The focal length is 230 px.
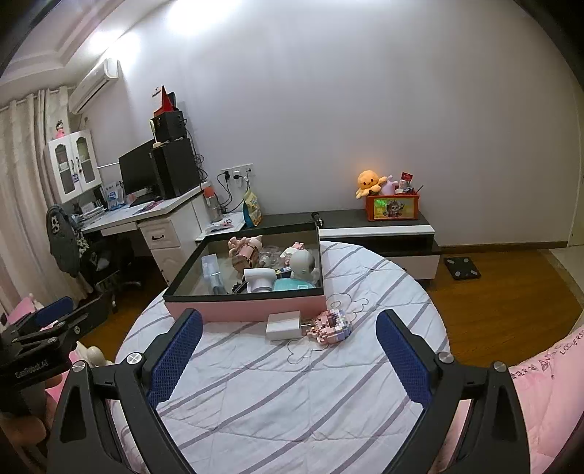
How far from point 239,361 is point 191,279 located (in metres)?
0.237

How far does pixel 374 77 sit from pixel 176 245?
1.619 metres

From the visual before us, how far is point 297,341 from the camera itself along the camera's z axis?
0.993 ft

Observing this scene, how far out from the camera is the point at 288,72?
109.3cm

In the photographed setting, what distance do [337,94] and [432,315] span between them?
4.438ft

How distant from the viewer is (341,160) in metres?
1.339

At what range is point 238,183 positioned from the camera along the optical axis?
1537 mm

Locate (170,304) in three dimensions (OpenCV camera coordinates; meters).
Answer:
(-0.207, 0.096, 0.351)

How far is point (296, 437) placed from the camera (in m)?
0.179

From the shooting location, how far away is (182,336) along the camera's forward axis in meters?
0.088

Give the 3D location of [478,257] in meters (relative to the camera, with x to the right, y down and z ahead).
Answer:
(1.545, 0.062, 1.340)

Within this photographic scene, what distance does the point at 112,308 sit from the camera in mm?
1470

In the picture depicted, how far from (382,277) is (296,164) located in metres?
1.203

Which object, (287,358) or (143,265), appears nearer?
(287,358)

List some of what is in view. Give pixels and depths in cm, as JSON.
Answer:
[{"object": "orange toy box", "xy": [392, 205], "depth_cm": 120.5}, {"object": "small white box", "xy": [284, 325], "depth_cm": 30.9}, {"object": "pink brick model", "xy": [330, 324], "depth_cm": 29.7}, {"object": "low black-and-white cabinet", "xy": [379, 226], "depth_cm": 120.0}, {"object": "black scale", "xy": [461, 267], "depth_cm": 128.6}]

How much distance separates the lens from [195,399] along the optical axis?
23.0 centimetres

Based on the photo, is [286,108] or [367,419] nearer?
[367,419]

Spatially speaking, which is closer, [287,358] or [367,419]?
[367,419]
